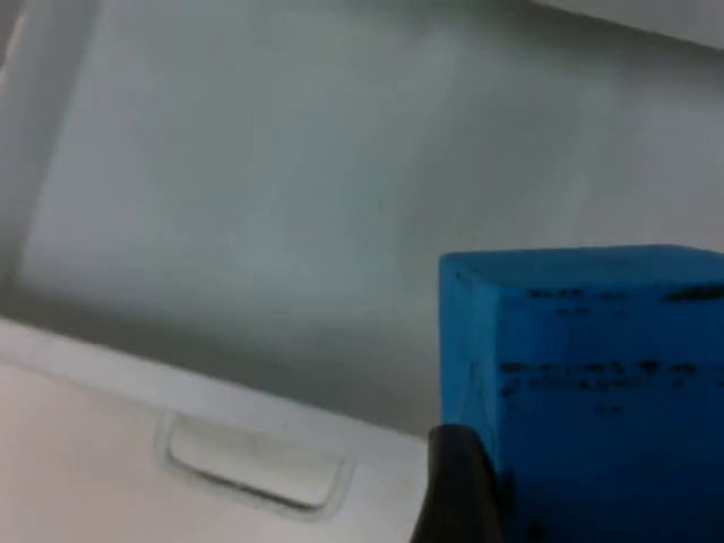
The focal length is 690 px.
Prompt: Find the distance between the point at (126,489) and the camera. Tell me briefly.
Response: 10.7 inches or so.

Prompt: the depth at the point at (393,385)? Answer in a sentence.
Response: I'd estimate 10.8 inches.

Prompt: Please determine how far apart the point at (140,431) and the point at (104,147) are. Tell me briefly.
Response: approx 4.8 inches

